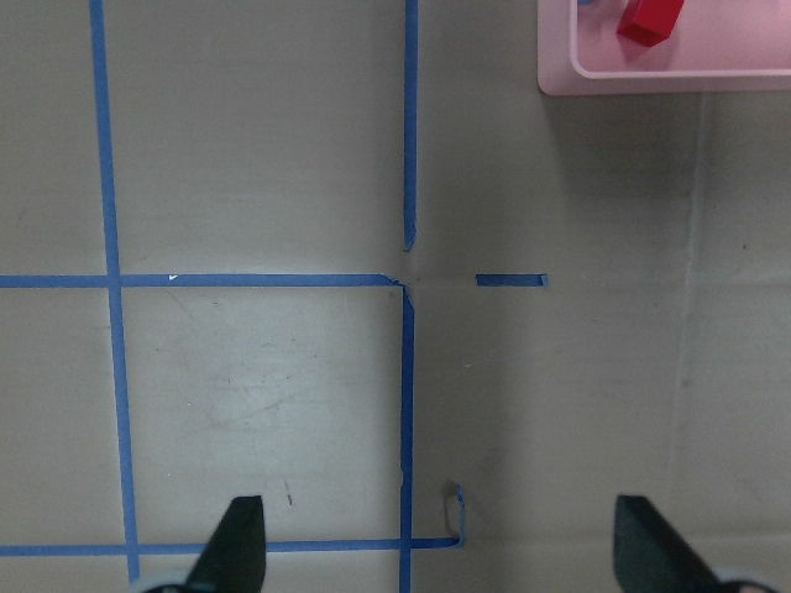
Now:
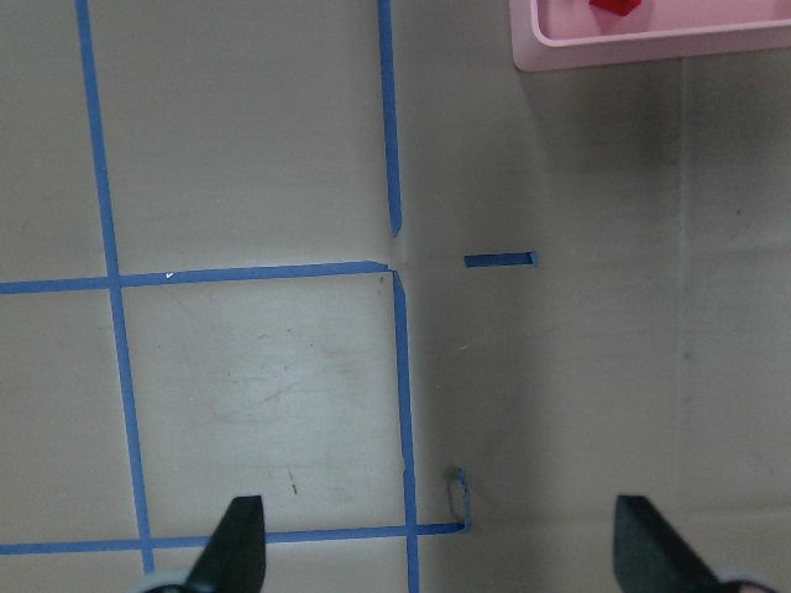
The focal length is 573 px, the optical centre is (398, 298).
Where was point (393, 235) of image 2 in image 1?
[406, 249]
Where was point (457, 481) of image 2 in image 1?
[455, 496]
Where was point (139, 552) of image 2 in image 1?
[124, 558]
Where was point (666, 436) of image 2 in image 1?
[660, 461]
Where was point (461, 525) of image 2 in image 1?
[455, 541]
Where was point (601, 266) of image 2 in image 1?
[609, 292]
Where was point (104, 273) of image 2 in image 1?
[103, 272]
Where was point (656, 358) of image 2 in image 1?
[656, 385]
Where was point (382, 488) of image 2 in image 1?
[378, 502]
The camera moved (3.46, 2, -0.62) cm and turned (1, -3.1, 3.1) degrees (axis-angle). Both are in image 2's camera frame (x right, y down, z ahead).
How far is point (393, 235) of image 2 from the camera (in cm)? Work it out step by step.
Same point in image 1: (406, 249)
Lens distortion: small
Without the rotation = (406, 249) rotated by (-1, 3.1, -3.1) degrees = (435, 258)
Shift in x = 435 − 393 = 42 px
Pixels from centre = 435 − 398 = 37 px
Depth = (focal length × move right − pixels from centre × move ahead) ÷ shift = (573 × 3.46 − 37 × (-0.62)) ÷ 42 = (1982.58 − (-22.94)) ÷ 42 = 2005.52 ÷ 42 = 47.8 cm
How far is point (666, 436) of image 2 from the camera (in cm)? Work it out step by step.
Same point in image 1: (660, 461)
Lens distortion: small
Without the rotation = (660, 461) rotated by (-1, 3.1, -3.1) degrees = (709, 461)
Shift in x = 709 − 666 = 43 px
Pixels from centre = 709 − 398 = 311 px
Depth = (focal length × move right − pixels from centre × move ahead) ÷ shift = (573 × 3.46 − 311 × (-0.62)) ÷ 43 = (1982.58 − (-192.82)) ÷ 43 = 2175.4 ÷ 43 = 50.6 cm
